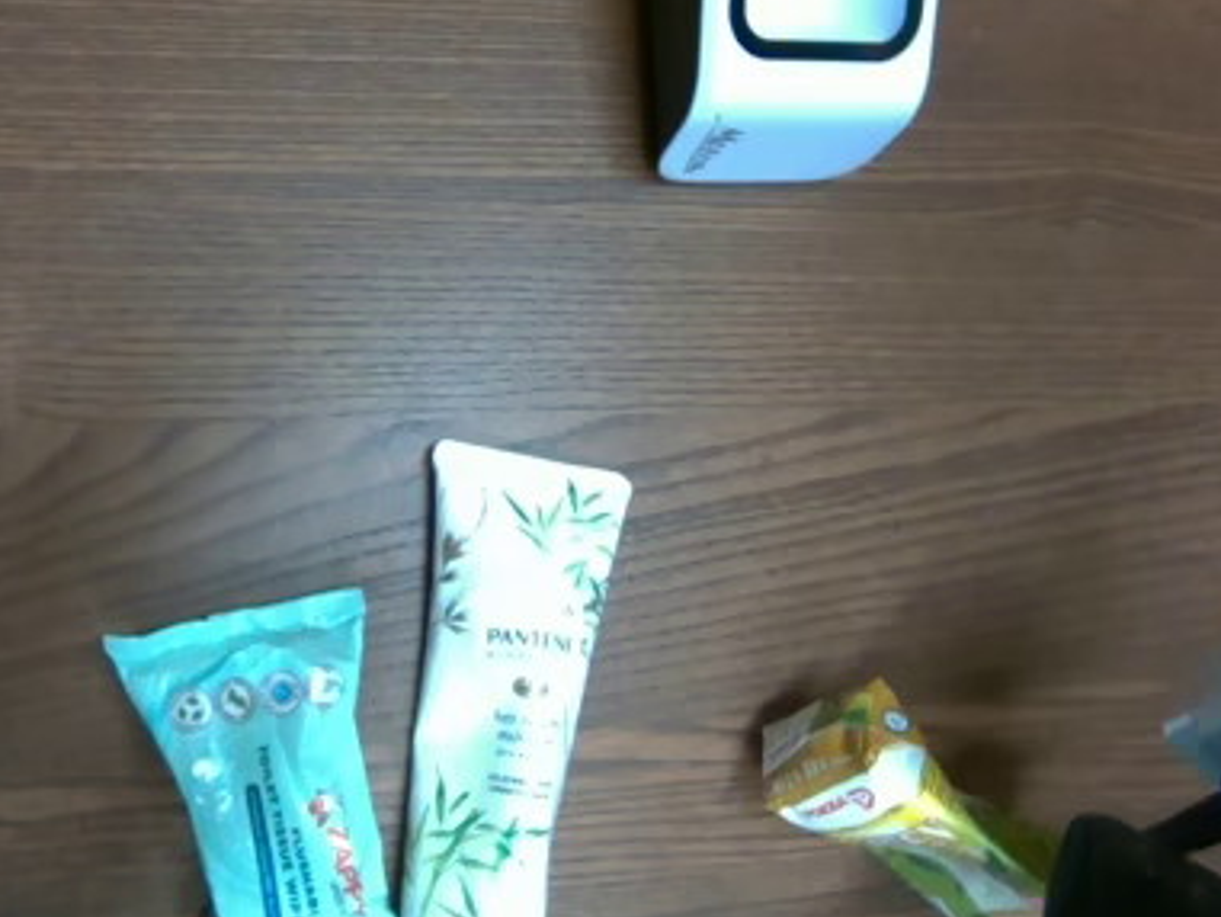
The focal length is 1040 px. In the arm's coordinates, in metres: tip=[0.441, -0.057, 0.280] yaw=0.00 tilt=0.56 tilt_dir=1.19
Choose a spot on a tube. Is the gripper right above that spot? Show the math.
Tube: at (527, 511)
Where the gripper would land: (302, 646)
Offset right in the picture ~ 0.079 m
Offset up in the picture ~ 0.047 m
Picture right, in the arm's axes = (cos(yaw), sin(yaw)) = (cos(0.00), sin(0.00)) = (1.000, 0.000)
Picture up, in the arm's axes = (-sin(yaw), cos(yaw)) = (0.000, 1.000)
Move = offset right * picture right + offset up * picture up = 0.079 * (1.000, 0.000) + 0.047 * (0.000, 1.000) = (0.079, 0.047) m
Target = tip + move = (0.441, -0.057) + (0.079, 0.047) = (0.520, -0.010) m
Length of the move = sqrt(0.079**2 + 0.047**2) = 0.092 m
Lined up (within 0.02 m)? 0.092 >= 0.02, so no
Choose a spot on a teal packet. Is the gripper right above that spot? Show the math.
Teal packet: at (241, 678)
Where the gripper would land: (302, 646)
Offset right in the picture ~ -0.020 m
Offset up in the picture ~ -0.010 m
Picture right, in the arm's axes = (cos(yaw), sin(yaw)) = (cos(0.00), sin(0.00)) = (1.000, 0.000)
Picture up, in the arm's axes = (-sin(yaw), cos(yaw)) = (0.000, 1.000)
Move = offset right * picture right + offset up * picture up = -0.020 * (1.000, 0.000) + (-0.010) * (0.000, 1.000) = (-0.020, -0.010) m
Target = tip + move = (0.441, -0.057) + (-0.020, -0.010) = (0.421, -0.067) m
Length of the move = sqrt((-0.020)**2 + (-0.010)**2) = 0.022 m
Lined up (within 0.02 m)? 0.022 >= 0.02, so no
